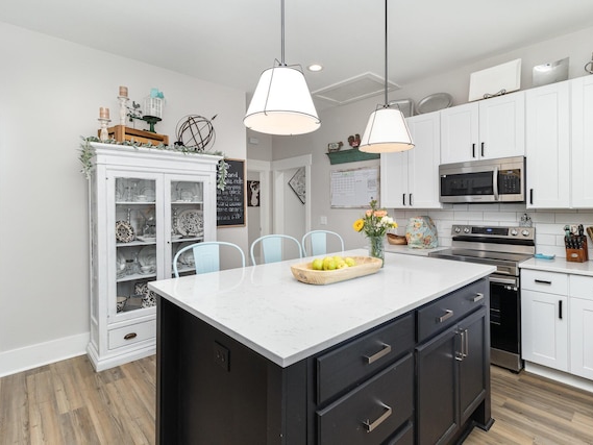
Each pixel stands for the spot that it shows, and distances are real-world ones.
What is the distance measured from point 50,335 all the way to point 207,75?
2918mm

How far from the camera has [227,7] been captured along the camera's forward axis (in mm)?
2354

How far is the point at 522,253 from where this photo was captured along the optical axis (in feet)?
9.63

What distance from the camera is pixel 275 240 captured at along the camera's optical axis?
277 cm

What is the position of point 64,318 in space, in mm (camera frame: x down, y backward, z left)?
(849, -2901, 2057)

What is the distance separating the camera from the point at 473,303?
1.82 metres

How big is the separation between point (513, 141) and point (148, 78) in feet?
11.4

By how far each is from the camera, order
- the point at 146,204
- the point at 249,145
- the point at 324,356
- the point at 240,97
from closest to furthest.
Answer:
the point at 324,356 → the point at 146,204 → the point at 240,97 → the point at 249,145

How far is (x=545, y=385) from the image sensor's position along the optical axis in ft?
7.92

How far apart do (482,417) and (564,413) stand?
2.00 ft

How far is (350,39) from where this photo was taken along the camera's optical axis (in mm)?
2789

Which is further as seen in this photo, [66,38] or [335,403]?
[66,38]

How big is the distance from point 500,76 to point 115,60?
356cm

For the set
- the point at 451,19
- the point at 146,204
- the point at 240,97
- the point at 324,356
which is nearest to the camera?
the point at 324,356

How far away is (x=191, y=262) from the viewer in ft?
10.7

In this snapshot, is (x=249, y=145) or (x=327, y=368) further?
(x=249, y=145)

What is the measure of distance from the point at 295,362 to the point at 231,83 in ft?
11.8

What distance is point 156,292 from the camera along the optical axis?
5.16ft

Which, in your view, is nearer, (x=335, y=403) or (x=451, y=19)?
(x=335, y=403)

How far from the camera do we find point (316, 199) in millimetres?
4842

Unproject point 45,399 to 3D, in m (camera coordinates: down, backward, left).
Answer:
(1.21, -2.23, 1.71)

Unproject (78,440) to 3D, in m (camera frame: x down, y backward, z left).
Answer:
(1.22, -1.84, 1.22)

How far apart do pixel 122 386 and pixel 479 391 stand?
2.41 metres
